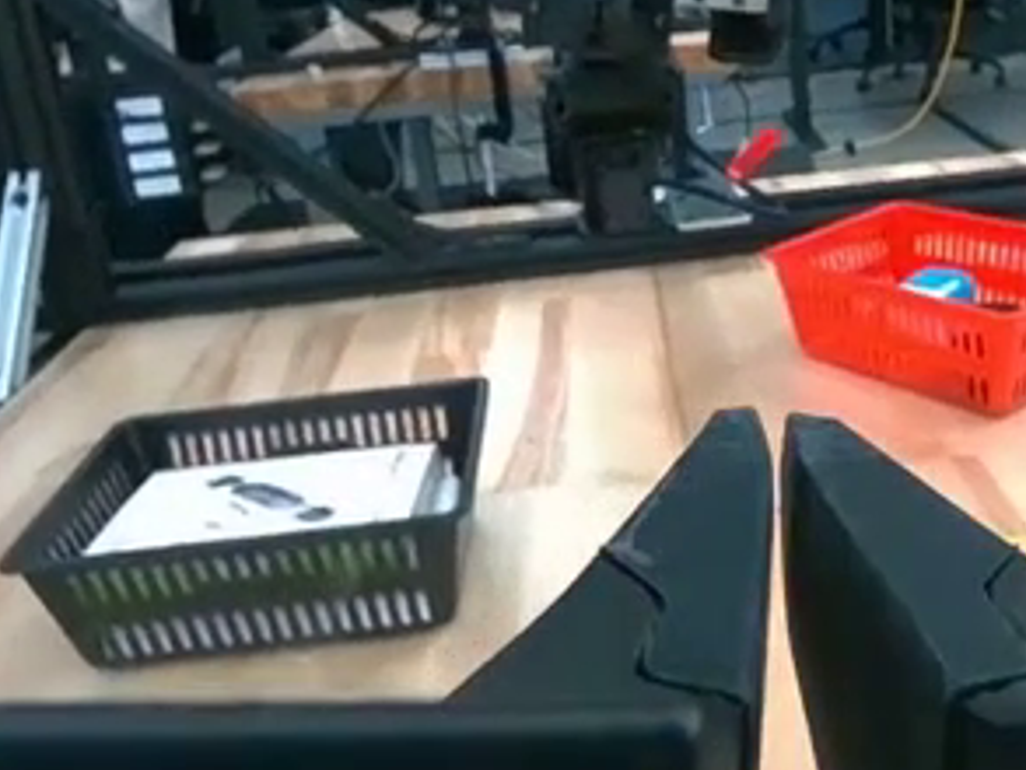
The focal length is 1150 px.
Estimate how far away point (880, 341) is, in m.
0.559
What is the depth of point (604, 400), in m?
0.574
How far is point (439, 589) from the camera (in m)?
0.394
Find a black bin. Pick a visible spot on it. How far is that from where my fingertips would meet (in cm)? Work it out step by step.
Where the fingertips would meet: pixel (796, 476), depth: about 10.9 cm
Black bin: pixel (327, 582), depth: about 38.8 cm
Forward = object depth - fingertip depth = 38.8 - 10.9 = 27.9 cm
Right of the fingertips: about -13.2 cm
Down from the fingertips: about 8.4 cm
Straight-line distance = sqrt(forward^2 + right^2 + down^2) = sqrt(27.9^2 + (-13.2)^2 + 8.4^2) = 32.0 cm
